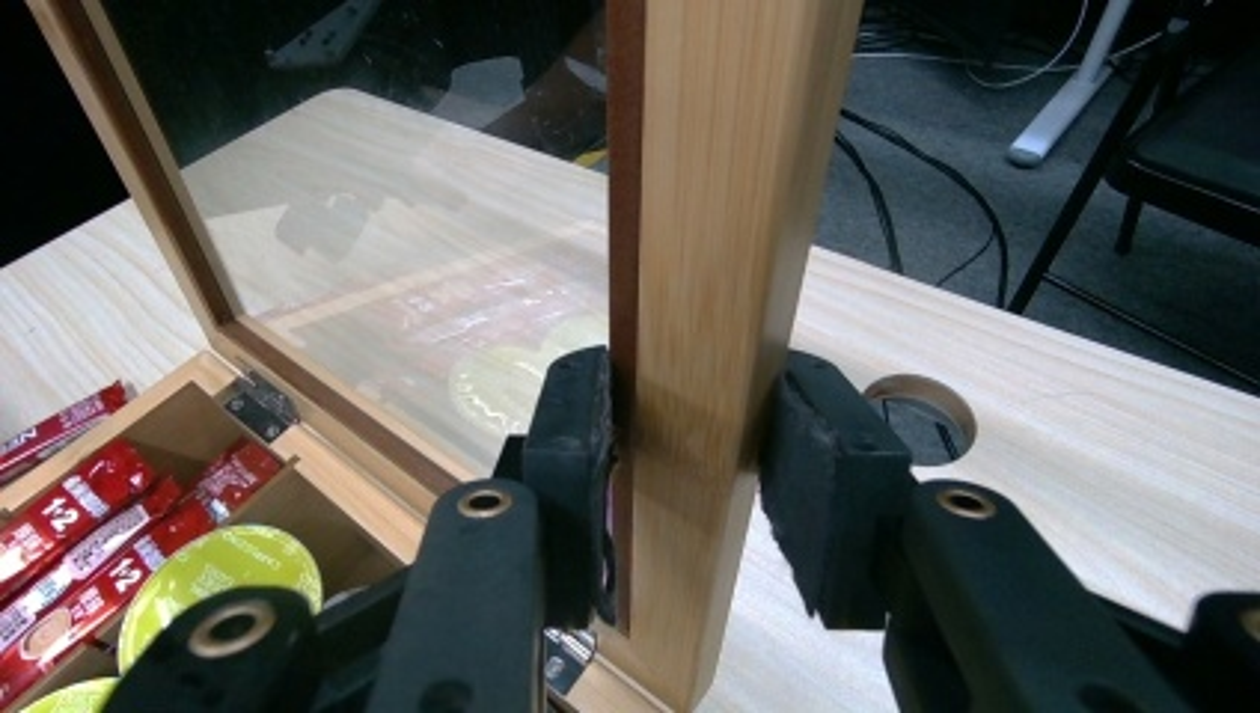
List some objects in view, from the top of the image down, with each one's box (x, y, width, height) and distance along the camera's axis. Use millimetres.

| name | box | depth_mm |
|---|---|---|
| black chair | [1007, 3, 253, 386] | 735 |
| red snack packet | [0, 380, 128, 104] | 317 |
| red snack packet | [0, 440, 158, 160] | 220 |
| red snack packet | [190, 440, 92, 83] | 243 |
| red snack packet | [0, 478, 181, 173] | 209 |
| red snack packet | [0, 499, 217, 208] | 190 |
| yellow-green round container | [119, 526, 205, 148] | 193 |

